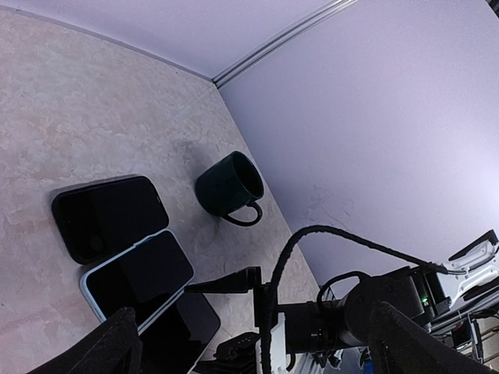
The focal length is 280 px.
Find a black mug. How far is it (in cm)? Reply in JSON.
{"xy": [231, 185], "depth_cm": 42.2}
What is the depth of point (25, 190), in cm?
20.3
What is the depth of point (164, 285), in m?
0.296
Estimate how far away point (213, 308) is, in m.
0.343
